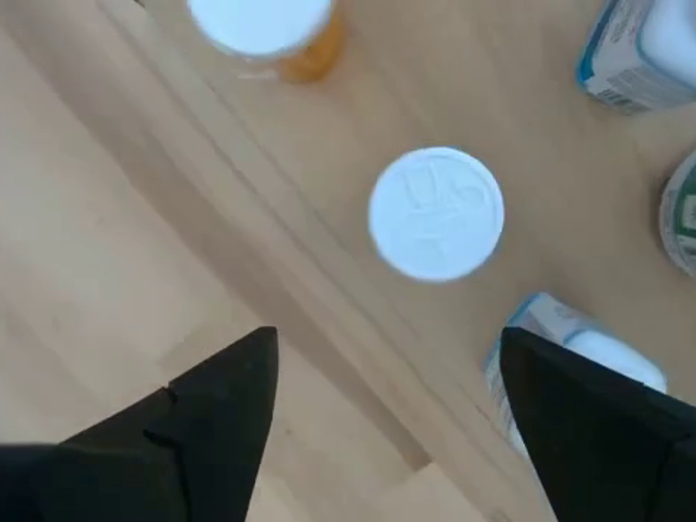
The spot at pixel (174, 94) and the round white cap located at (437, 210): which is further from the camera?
The spot at pixel (174, 94)
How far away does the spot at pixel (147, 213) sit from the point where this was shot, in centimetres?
About 26.5 cm
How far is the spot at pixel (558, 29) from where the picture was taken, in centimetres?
About 19.2 cm
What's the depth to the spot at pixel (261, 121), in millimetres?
About 208 mm
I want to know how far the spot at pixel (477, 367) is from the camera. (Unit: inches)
About 8.7 in
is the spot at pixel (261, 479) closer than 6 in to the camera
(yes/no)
No
